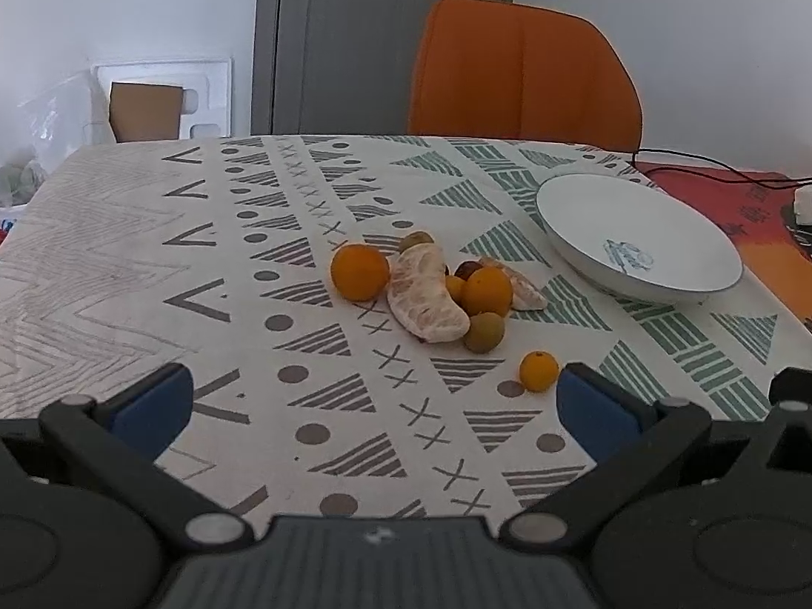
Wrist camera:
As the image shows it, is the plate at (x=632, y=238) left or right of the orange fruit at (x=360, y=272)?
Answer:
right
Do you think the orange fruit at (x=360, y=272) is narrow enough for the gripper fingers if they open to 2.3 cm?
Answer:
no
